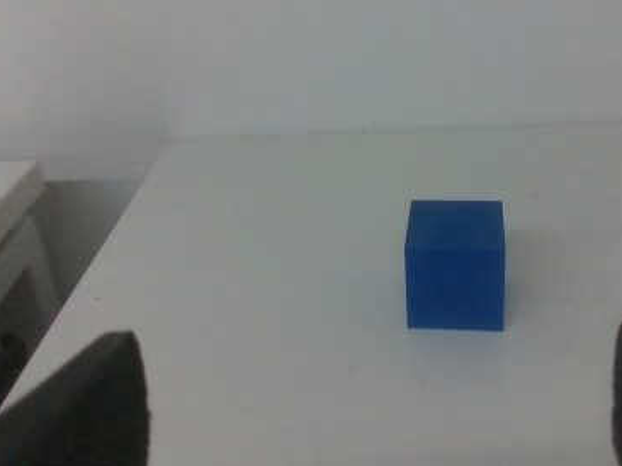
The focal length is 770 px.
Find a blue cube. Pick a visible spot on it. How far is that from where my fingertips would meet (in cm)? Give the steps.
Where the fingertips would meet: at (386, 382), depth ≈ 11.9 cm
Blue cube: at (454, 247), depth ≈ 38.5 cm
Ahead = object depth − fingertip depth = 38.5 − 11.9 = 26.6 cm
Right of the fingertips ≈ 4.3 cm
Down from the fingertips ≈ 0.2 cm
Total distance = √(ahead² + right² + down²) = √(26.6² + 4.3² + 0.2²) = 26.9 cm
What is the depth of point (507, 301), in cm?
43.1
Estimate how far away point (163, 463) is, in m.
0.34
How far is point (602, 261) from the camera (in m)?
0.46
